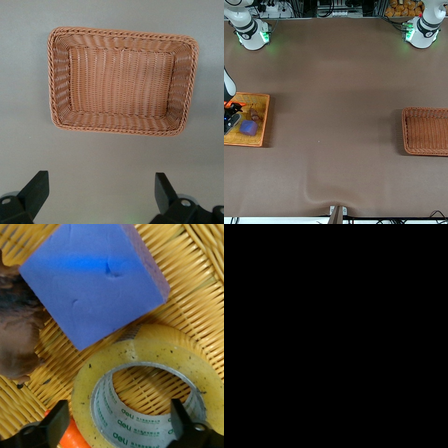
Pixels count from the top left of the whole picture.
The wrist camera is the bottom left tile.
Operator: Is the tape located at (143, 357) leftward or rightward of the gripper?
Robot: right
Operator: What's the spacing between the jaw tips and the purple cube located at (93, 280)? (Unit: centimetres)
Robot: roughly 11.5 centimetres
